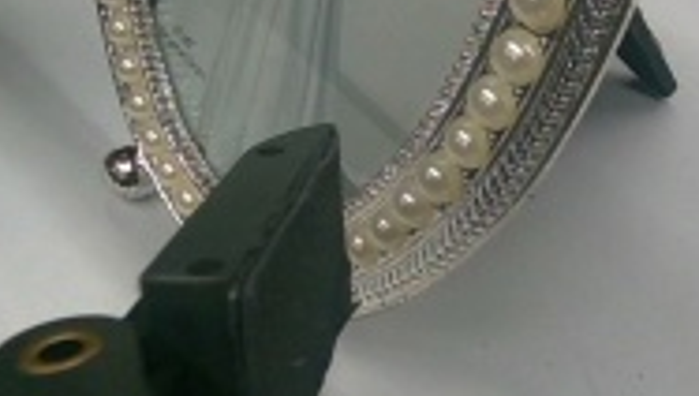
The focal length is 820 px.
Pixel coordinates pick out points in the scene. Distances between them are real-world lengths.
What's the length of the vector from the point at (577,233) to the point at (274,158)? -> 11.1cm
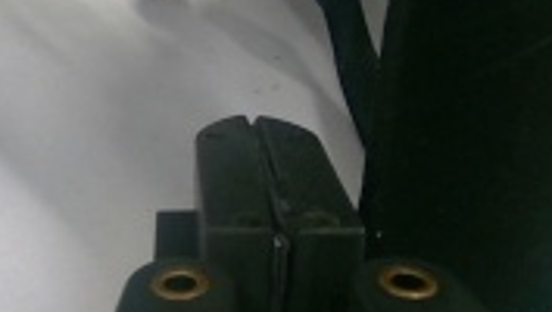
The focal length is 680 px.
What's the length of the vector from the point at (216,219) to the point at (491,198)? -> 3.9cm
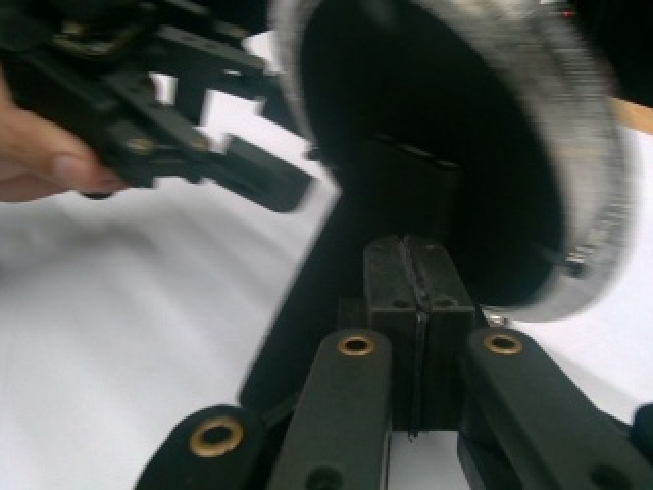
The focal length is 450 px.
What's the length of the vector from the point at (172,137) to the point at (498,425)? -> 16.2cm
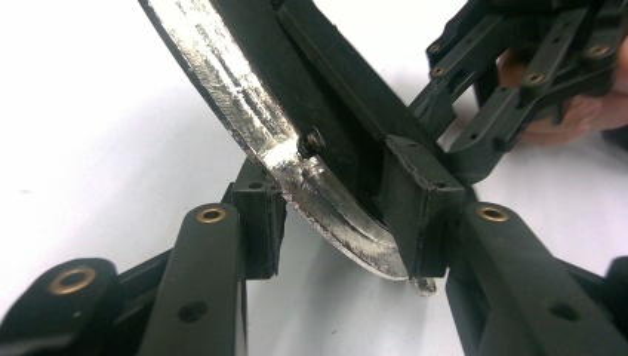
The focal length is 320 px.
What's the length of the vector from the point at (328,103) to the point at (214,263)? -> 5.9cm
